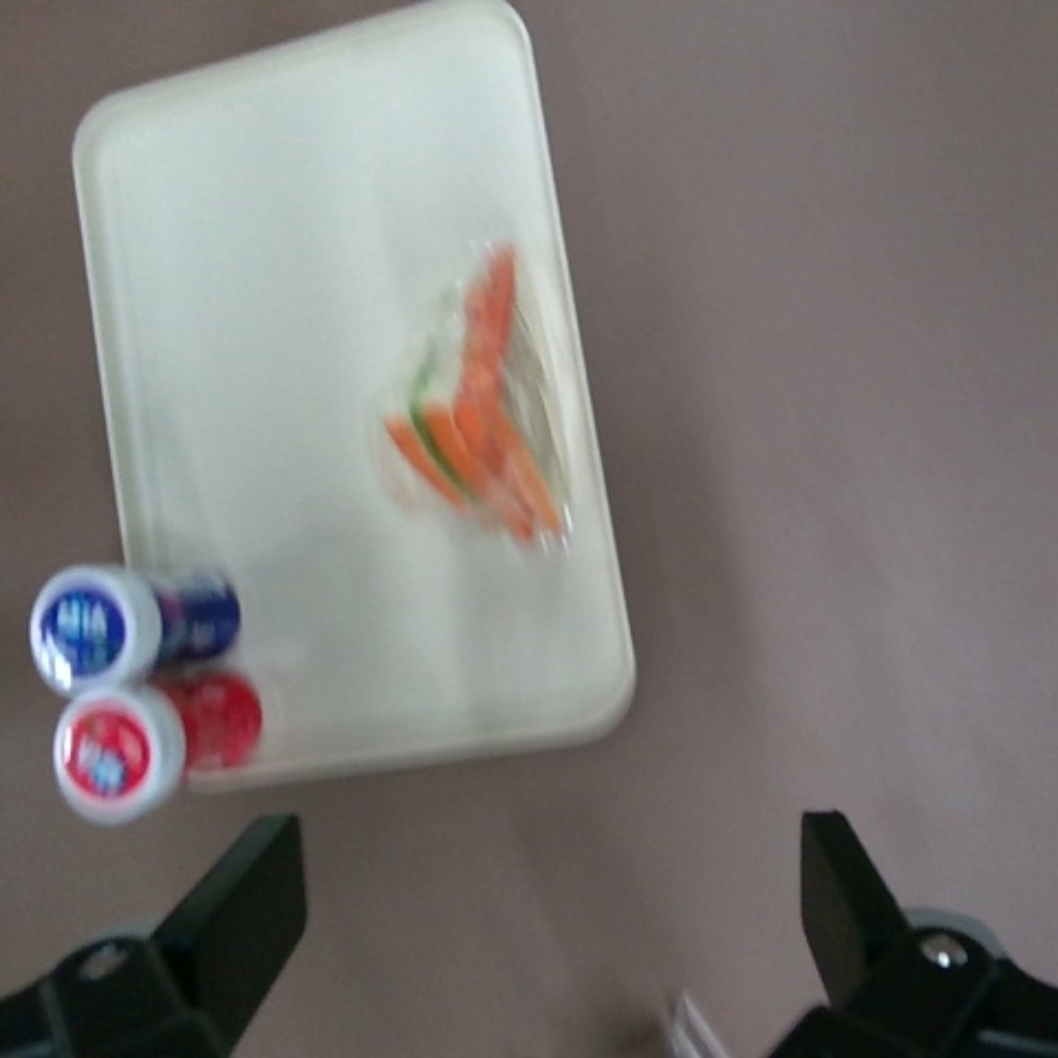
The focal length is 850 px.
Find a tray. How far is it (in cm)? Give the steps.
Pixel: (276, 265)
Endpoints: (285, 45), (405, 762)
Span in the image = sqrt((405 - 285)**2 + (762 - 45)**2) = 727 px
True span ~ 39.2 cm
Distance = focal length * true span / span in the image = 850 * 39.2 / 727 = 45.8 cm
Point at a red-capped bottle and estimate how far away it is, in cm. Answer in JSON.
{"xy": [122, 757], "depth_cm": 37.3}
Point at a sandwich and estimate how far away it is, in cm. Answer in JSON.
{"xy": [477, 406], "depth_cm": 34.2}
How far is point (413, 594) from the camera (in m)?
0.437
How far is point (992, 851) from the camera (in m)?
0.389
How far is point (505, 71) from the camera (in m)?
0.438
